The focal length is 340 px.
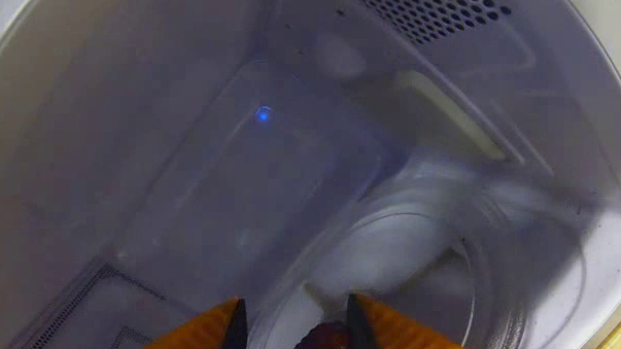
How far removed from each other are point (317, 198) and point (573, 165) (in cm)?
23.2

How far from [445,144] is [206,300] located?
269 millimetres

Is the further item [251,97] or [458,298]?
[251,97]

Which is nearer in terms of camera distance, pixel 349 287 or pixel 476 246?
pixel 476 246

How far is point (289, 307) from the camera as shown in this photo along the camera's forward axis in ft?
0.876

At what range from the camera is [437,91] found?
0.456 ft

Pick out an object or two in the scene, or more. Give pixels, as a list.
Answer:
- open microwave (284, 41)
- glass turntable (439, 268)

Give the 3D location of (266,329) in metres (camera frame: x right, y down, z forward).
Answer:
(-0.038, 0.159, 0.269)

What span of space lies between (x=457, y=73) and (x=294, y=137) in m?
0.197

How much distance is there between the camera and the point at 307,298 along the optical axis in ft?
0.847

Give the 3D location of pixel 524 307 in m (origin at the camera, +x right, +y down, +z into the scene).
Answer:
(0.094, 0.067, 0.115)

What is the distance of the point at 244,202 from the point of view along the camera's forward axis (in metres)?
0.303

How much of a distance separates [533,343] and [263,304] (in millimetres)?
253

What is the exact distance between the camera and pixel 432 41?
0.351 feet

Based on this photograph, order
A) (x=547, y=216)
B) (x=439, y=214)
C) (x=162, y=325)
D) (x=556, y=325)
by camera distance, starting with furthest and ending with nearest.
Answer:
(x=162, y=325)
(x=439, y=214)
(x=547, y=216)
(x=556, y=325)

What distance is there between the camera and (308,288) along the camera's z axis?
26.7 centimetres

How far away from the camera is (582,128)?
8.1 centimetres

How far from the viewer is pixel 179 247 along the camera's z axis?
0.954ft
